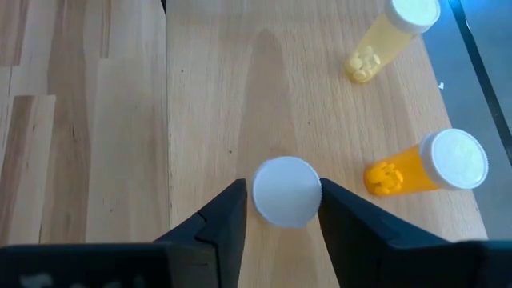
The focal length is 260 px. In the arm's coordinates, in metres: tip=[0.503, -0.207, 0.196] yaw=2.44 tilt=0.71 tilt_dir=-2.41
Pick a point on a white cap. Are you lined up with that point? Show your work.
White cap: at (286, 186)
Spot straight below the gripper: (285, 187)
Error right in the image ≈ -0.002 m
Error up in the image ≈ -0.002 m
Image right, in the arm's axes = (cos(yaw), sin(yaw)) = (cos(2.44), sin(2.44)) = (-0.764, 0.645)
Image up, in the arm's axes = (-sin(yaw), cos(yaw)) = (-0.645, -0.764)
Move = error right · image right + error up · image up = -0.002 · (-0.764, 0.645) + (-0.002) · (-0.645, -0.764) = (0.003, 0.000) m
Goal = tip + move = (0.503, -0.207) + (0.003, 0.000) = (0.506, -0.207) m
Length of the move = √(0.003² + 0.000²) = 0.003 m
Lined up (within 0.02 m)? 0.003 < 0.02, so yes
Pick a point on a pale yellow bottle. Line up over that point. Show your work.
Pale yellow bottle: at (408, 17)
Spot straight below the gripper: (285, 187)
Error right in the image ≈ 0.062 m
Error up in the image ≈ 0.084 m
Image right, in the arm's axes = (cos(yaw), sin(yaw)) = (cos(2.44), sin(2.44)) = (-0.764, 0.645)
Image up, in the arm's axes = (-sin(yaw), cos(yaw)) = (-0.645, -0.764)
Move = error right · image right + error up · image up = 0.062 · (-0.764, 0.645) + 0.084 · (-0.645, -0.764) = (-0.102, -0.024) m
Goal = tip + move = (0.503, -0.207) + (-0.102, -0.024) = (0.401, -0.231) m
Length of the move = √((-0.102)² + (-0.024)²) = 0.105 m
Lined up already (within 0.02 m)? 0.105 ≥ 0.02, so no
